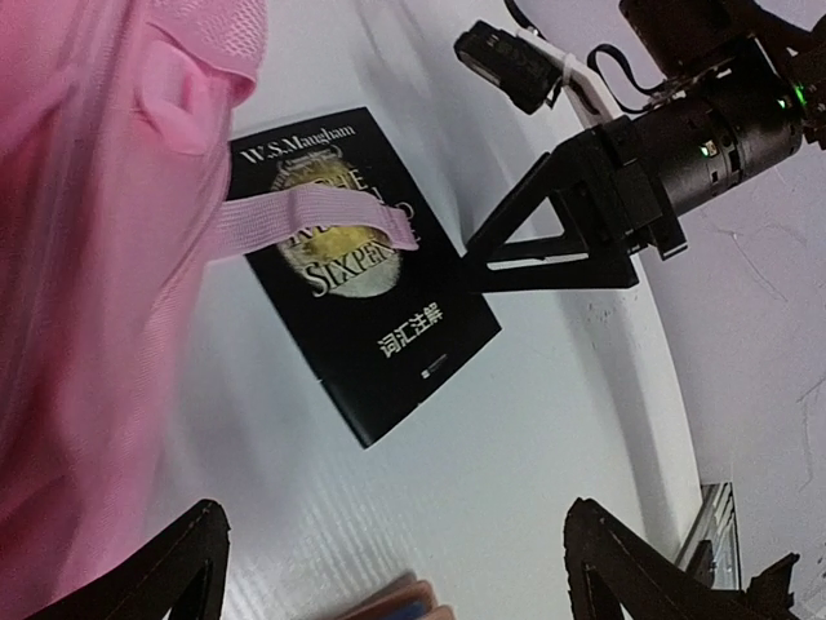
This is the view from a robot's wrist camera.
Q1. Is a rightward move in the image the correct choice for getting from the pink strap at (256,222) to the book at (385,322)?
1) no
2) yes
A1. 2) yes

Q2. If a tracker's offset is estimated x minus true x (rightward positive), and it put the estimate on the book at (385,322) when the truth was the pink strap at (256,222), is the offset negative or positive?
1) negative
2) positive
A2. 2) positive

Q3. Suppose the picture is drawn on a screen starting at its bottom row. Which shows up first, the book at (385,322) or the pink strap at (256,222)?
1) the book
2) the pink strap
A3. 1) the book

